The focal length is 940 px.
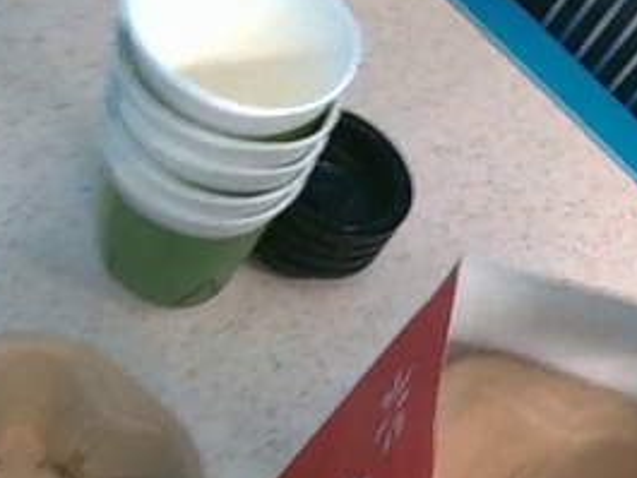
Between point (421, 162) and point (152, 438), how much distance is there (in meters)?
0.299

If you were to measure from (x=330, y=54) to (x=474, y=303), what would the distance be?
17.2 centimetres

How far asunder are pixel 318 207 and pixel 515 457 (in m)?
0.266

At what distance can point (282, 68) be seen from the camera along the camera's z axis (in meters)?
0.367

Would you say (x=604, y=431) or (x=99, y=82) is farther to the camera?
(x=99, y=82)

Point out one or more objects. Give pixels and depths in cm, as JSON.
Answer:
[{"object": "loose black lid", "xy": [337, 200], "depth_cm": 51.1}]

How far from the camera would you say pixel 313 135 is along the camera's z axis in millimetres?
370

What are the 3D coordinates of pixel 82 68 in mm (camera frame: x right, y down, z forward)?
(-129, -95, 556)

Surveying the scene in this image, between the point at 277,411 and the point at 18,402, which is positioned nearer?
the point at 18,402

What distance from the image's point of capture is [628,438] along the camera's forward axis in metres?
0.254

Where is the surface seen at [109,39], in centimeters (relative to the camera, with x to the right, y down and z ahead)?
(-11.8, -11.5, 57.4)

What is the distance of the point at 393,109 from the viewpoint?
2.024 feet

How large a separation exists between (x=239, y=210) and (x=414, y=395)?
7.58 inches

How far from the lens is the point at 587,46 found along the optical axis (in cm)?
71.2

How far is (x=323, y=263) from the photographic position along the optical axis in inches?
19.53

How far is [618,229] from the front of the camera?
2.054ft

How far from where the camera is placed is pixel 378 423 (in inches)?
9.02

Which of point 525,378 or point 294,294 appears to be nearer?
point 525,378
